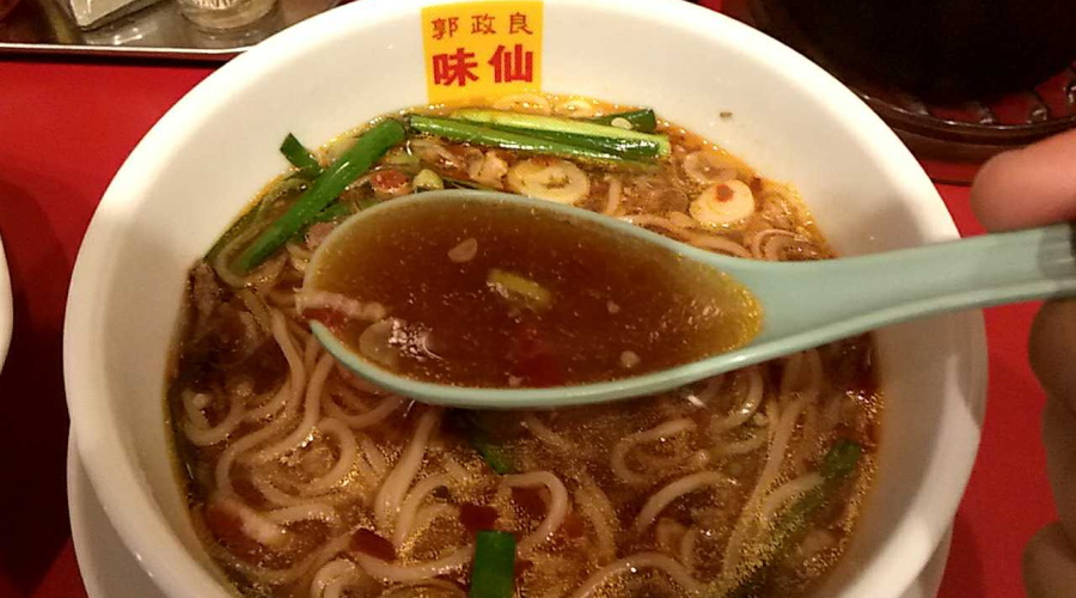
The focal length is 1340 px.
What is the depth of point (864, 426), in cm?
25.5
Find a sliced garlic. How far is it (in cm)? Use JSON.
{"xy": [549, 179], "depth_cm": 28.8}
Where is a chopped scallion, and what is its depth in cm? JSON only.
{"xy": [323, 191], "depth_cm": 27.8}
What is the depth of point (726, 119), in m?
0.286
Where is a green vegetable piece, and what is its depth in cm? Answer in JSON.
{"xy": [503, 139], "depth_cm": 29.1}
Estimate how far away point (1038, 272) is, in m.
0.206
